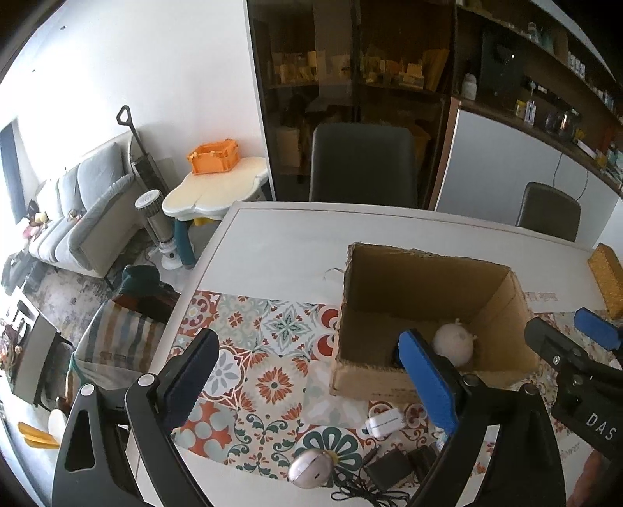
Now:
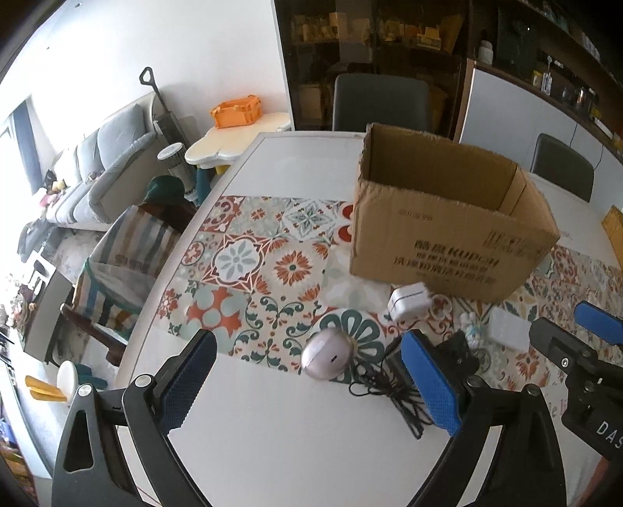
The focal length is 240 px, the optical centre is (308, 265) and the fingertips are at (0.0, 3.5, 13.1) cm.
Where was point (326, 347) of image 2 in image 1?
[309, 468]
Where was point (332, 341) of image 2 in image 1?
[315, 463]
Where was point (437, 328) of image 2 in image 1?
[411, 435]
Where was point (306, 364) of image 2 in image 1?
[293, 478]
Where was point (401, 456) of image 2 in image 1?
out of view
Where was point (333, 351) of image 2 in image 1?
[316, 471]
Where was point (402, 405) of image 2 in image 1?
[378, 503]
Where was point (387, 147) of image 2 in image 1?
[369, 267]
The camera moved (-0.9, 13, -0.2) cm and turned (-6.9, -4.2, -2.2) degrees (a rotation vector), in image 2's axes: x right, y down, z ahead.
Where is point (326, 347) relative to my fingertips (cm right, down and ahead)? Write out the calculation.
In image 1: (309, 468)
Lens distortion: too large to triangulate
Estimated depth ≈ 24.0 cm
Right of the camera ≈ 1.8 cm
Down from the camera ≈ 8.6 cm
Offset = (right, down, depth) - fingertips = (1.8, 8.6, 24.0) - (0.0, 3.5, 13.1) = (1.8, 5.1, 10.9) cm
Is that point where the fingertips would close? no
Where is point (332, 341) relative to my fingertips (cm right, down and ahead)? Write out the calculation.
In image 1: (315, 463)
Lens distortion: too large to triangulate
Estimated depth ≈ 24.3 cm
Right of the camera ≈ 2.5 cm
Down from the camera ≈ 8.1 cm
Offset = (right, down, depth) - fingertips = (2.5, 8.1, 24.3) - (0.0, 3.5, 13.1) = (2.5, 4.6, 11.2) cm
Is that point where the fingertips would close? no
